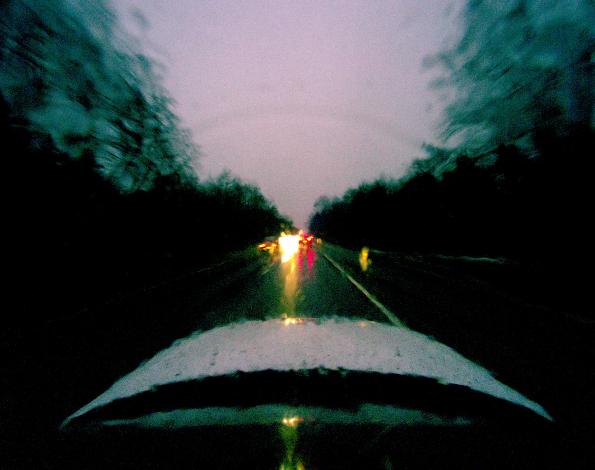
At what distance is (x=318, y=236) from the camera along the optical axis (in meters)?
38.8

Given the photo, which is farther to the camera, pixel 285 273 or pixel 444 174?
pixel 444 174

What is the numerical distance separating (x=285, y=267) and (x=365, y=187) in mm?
23309

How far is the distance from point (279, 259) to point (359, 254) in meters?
13.9

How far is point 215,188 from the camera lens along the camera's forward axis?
41.3 meters

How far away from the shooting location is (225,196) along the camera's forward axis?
125ft

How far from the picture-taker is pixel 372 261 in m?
9.30

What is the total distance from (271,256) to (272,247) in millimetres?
908

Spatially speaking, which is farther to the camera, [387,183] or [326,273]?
[387,183]

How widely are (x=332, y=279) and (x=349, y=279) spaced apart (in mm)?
692

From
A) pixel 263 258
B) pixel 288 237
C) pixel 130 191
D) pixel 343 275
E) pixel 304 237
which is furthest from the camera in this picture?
pixel 288 237

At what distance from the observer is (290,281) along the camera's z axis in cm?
753

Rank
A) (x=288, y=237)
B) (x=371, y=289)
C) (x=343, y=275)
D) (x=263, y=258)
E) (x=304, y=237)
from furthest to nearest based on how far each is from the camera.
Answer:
(x=288, y=237), (x=304, y=237), (x=263, y=258), (x=343, y=275), (x=371, y=289)

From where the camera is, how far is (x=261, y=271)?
9315 millimetres

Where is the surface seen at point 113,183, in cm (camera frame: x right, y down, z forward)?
(-1156, -302, 1365)

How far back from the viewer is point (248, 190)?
4816 centimetres

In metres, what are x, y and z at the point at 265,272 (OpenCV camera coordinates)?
(-1.56, 1.65, 9.48)

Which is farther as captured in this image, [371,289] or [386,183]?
[386,183]

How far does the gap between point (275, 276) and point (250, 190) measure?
42673 mm

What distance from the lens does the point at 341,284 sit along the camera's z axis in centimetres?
686

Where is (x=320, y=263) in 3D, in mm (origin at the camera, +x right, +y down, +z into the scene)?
(990, 1582, 11992)

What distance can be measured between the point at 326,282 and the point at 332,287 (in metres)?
0.78

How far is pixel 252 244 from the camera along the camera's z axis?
145 ft
